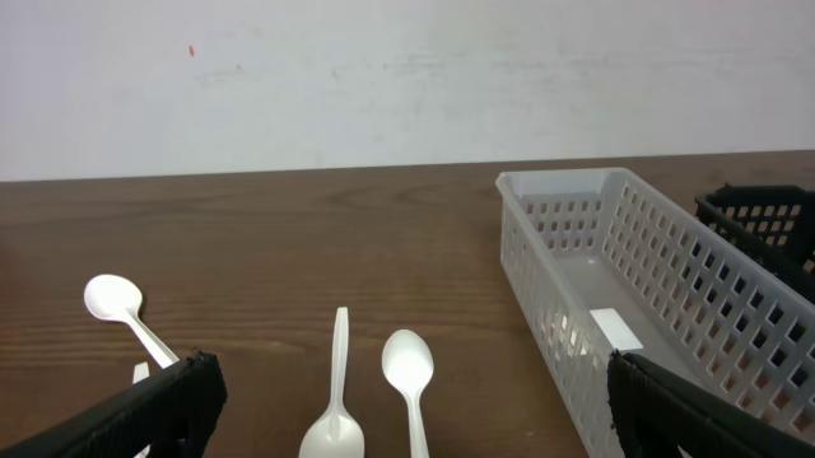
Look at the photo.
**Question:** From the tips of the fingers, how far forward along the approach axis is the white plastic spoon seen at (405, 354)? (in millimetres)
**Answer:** Still 168 millimetres.

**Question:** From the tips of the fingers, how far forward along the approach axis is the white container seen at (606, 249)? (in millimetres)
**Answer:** Still 294 millimetres.

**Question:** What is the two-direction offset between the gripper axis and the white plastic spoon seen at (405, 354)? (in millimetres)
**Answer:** Move 4 millimetres left and 149 millimetres down.

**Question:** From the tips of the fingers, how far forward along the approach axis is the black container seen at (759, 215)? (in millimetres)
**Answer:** Still 272 millimetres.

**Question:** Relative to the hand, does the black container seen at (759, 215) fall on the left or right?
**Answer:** Hmm, right.

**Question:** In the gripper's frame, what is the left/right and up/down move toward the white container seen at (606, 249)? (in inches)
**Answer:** The gripper should go 7.8 inches right and 5.0 inches down.

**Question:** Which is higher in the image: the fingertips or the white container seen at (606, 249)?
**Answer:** The white container seen at (606, 249) is higher in the image.

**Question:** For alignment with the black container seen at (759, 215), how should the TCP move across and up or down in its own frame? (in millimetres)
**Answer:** In the gripper frame, pointing the fingers straight at the black container seen at (759, 215) calls for a shift of 319 millimetres right and 80 millimetres down.

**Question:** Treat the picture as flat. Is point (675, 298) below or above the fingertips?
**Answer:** In the picture, point (675, 298) is above the fingertips.

